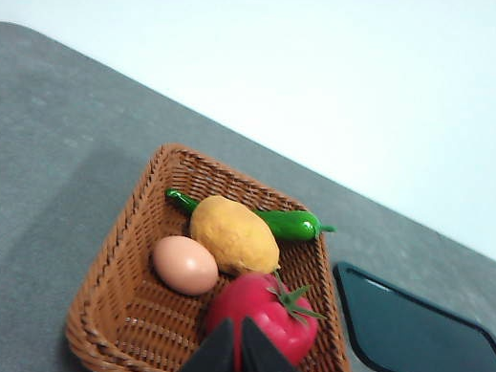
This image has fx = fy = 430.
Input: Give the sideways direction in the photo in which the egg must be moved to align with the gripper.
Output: right
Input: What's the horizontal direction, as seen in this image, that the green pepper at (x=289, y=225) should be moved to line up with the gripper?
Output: left
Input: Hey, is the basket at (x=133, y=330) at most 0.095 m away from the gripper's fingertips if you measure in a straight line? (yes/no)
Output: No.
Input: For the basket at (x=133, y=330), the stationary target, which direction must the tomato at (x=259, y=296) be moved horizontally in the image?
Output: left
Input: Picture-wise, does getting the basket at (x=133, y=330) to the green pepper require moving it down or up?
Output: up
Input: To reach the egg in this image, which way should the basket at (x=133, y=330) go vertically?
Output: up
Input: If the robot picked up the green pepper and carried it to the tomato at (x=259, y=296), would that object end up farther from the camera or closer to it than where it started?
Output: closer
